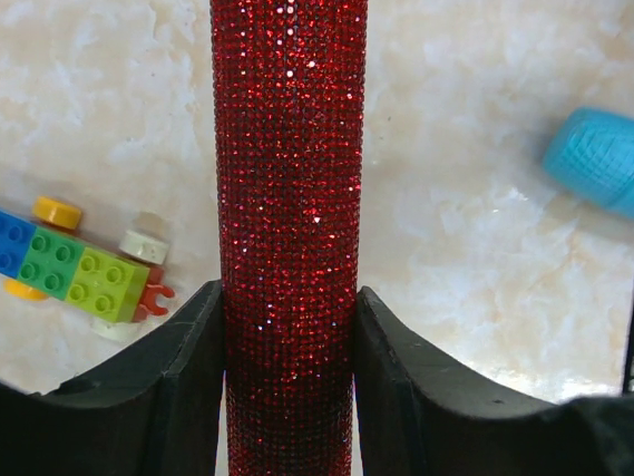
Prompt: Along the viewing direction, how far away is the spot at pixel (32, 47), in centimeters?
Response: The depth is 32.2 centimeters.

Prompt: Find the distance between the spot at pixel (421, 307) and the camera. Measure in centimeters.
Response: Somewhere near 27.4 centimeters.

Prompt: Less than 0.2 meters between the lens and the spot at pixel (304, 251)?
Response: Yes

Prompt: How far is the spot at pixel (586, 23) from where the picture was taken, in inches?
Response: 11.1 inches from the camera.

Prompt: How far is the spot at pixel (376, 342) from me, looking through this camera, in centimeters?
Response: About 10.1 centimeters.

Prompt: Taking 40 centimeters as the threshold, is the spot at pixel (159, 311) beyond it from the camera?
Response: No

